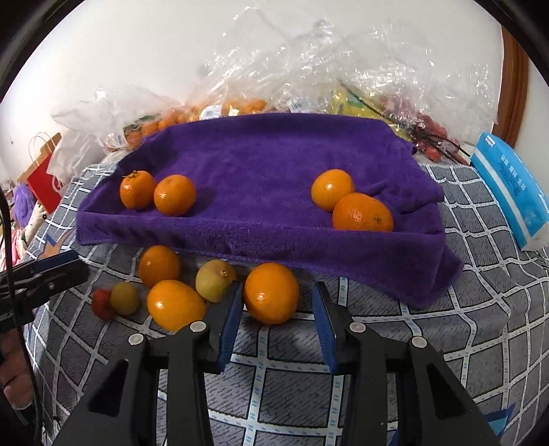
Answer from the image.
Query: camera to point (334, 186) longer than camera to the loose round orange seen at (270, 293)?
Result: Yes.
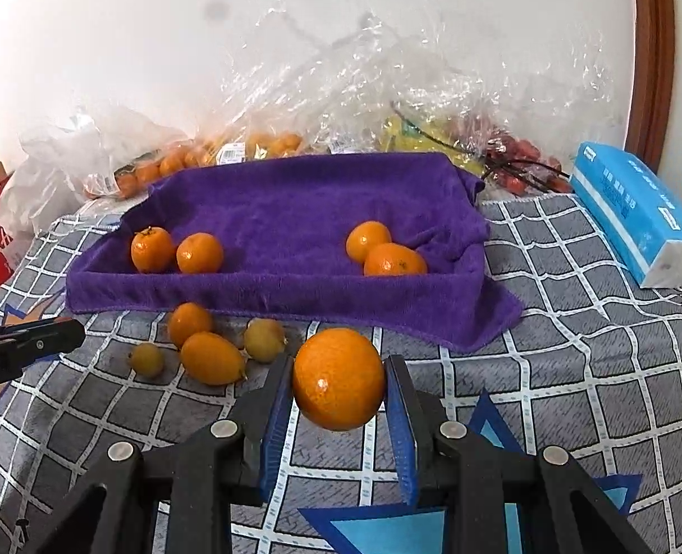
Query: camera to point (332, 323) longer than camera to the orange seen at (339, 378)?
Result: Yes.
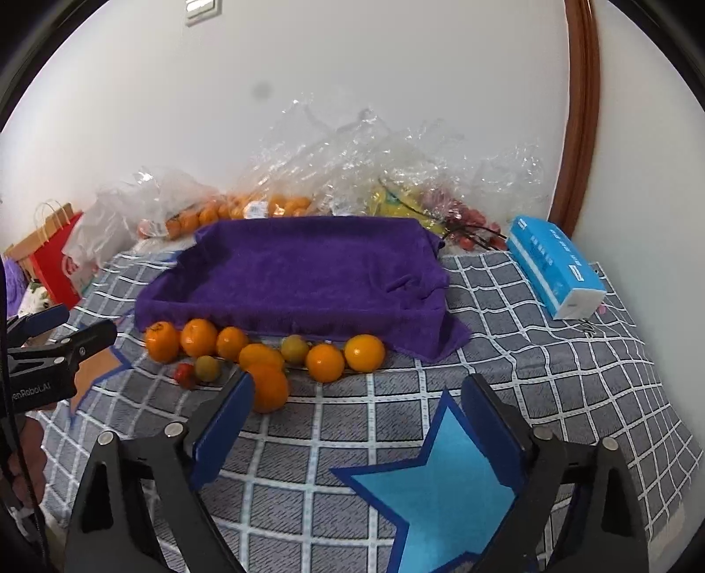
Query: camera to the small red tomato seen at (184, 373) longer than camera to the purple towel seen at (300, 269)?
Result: No.
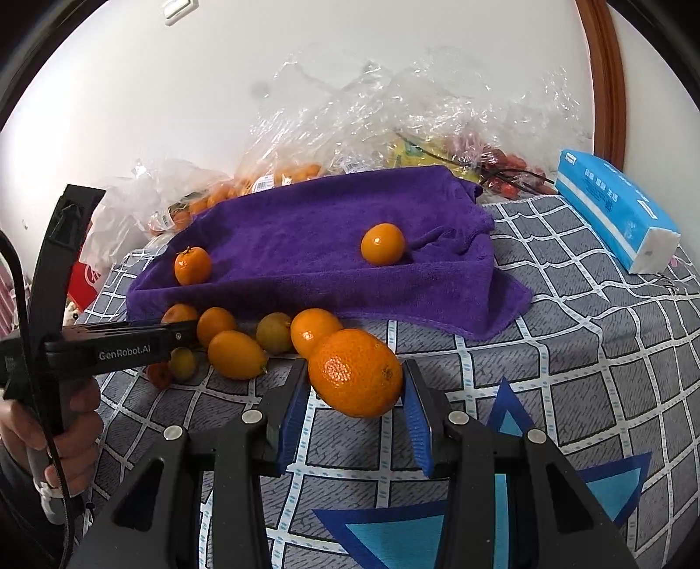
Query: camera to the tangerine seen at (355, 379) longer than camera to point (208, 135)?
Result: No.
